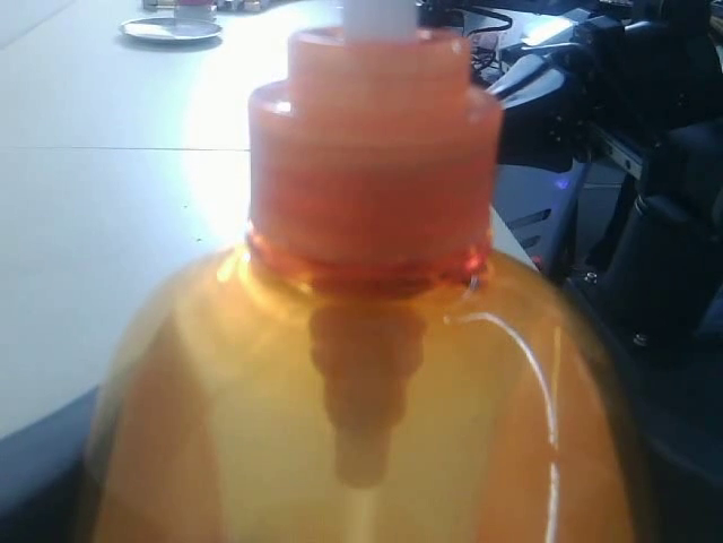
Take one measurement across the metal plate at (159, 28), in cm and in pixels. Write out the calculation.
True size ≈ 18.3 cm
Edges: (120, 29), (220, 29)
Apparent size = 220 - 120 = 100 px
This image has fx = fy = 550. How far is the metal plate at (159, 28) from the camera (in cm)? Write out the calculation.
Depth = focal length · true size / apparent size = 550 · 18.3 / 100 = 100.7 cm
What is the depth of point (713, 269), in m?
0.340
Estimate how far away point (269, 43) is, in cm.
107.8
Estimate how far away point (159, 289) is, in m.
0.433
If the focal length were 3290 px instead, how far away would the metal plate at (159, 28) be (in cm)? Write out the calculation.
Depth = focal length · true size / apparent size = 3290 · 18.3 / 100 = 602.1 cm
